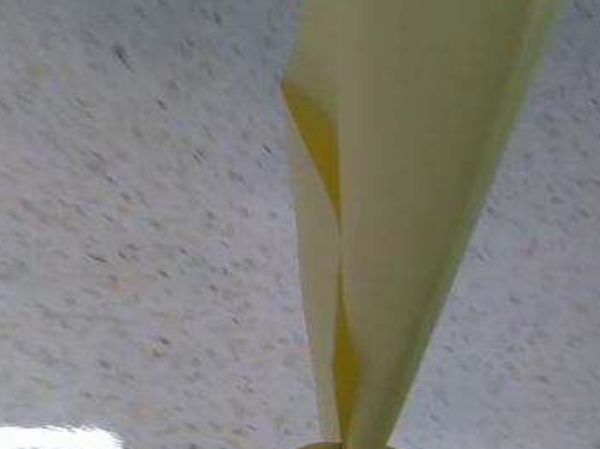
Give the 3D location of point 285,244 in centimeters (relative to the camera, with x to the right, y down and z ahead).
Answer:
(-0.5, 0.8, 25.2)

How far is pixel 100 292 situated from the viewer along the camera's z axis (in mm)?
230

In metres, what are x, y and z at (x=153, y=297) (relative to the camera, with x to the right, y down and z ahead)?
(-0.051, 0.026, 0.237)

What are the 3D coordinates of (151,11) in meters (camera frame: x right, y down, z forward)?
(-0.049, -0.070, 0.223)

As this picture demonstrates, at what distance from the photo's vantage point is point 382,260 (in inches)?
3.09

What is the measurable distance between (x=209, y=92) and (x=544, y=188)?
0.517ft

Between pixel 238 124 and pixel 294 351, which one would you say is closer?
pixel 238 124

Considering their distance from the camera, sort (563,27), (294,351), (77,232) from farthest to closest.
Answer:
(563,27), (294,351), (77,232)

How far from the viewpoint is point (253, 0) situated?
23.4 cm

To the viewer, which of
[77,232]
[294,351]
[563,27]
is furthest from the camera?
[563,27]

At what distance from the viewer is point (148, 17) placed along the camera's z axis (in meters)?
0.223

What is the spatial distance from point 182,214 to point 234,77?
0.052m

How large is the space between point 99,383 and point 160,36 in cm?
12.1

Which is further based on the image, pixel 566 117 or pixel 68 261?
pixel 566 117

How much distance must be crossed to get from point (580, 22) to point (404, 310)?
0.859 ft

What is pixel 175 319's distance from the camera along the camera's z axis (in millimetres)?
241

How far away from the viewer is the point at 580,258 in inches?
12.14

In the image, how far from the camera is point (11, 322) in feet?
0.727

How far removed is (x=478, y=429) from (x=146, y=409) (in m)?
0.153

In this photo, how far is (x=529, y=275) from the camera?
0.979ft

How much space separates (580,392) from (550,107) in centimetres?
14.4

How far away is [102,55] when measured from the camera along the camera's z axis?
0.720 ft
